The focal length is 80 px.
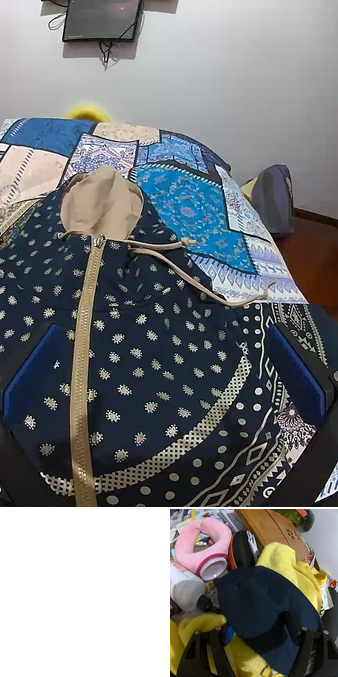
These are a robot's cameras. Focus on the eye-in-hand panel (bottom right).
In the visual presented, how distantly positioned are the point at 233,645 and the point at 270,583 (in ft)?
0.36

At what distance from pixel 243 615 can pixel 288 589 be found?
0.08 meters

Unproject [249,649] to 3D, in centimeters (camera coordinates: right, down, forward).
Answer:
(-0.8, 7.4, 8.4)

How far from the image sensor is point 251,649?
84 mm

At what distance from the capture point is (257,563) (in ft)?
0.51

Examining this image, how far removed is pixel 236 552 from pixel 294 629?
0.22 m

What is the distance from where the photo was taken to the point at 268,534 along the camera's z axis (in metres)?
0.22

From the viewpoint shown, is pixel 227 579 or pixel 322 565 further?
pixel 322 565

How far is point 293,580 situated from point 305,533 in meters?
1.50

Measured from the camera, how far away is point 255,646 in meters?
0.08

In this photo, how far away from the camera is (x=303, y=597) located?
0.12m

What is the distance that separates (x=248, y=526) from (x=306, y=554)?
1.449ft

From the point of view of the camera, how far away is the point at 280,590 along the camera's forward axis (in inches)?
4.73

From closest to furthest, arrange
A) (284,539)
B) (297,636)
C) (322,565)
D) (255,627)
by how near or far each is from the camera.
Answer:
(297,636), (255,627), (284,539), (322,565)

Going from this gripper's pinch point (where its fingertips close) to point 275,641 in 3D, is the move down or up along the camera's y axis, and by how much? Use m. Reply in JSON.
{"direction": "down", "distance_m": 0.031}

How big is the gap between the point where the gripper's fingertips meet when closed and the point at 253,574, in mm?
65

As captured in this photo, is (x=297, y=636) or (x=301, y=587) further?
(x=301, y=587)

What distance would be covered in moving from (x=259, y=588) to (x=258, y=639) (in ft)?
0.24

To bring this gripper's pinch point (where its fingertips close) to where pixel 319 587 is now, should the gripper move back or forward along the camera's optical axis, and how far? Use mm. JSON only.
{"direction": "forward", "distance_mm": 30}

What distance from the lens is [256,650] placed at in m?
0.08

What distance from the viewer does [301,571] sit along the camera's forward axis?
0.17m

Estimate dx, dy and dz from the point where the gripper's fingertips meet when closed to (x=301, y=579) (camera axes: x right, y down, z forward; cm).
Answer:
(9.5, -6.4, 2.6)

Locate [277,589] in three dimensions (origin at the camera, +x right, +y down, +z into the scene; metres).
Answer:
(0.036, -0.005, 0.121)

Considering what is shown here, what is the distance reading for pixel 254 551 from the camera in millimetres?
199

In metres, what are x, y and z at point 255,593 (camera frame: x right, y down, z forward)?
(0.002, 0.000, 0.109)

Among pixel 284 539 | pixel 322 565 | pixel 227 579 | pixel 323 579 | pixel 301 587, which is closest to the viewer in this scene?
pixel 227 579

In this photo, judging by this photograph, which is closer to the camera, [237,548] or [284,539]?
[237,548]
